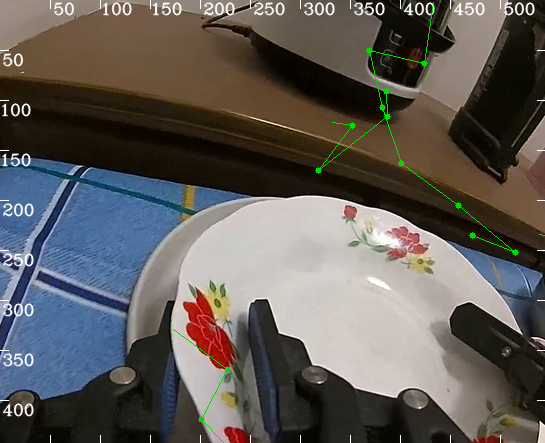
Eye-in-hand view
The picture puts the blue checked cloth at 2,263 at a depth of 13.0 cm.
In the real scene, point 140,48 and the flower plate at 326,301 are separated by 29.5 cm, point to point.
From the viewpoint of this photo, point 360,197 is 30.2 cm away.
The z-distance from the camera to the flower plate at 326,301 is 16.7 cm.
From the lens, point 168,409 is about 6.7 cm away.
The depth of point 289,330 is 14.8 cm.
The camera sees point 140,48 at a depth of 29.1 cm.
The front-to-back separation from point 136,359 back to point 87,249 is 8.0 cm.
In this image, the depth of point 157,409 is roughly 6.5 cm.
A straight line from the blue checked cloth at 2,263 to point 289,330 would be 14.8 cm long.
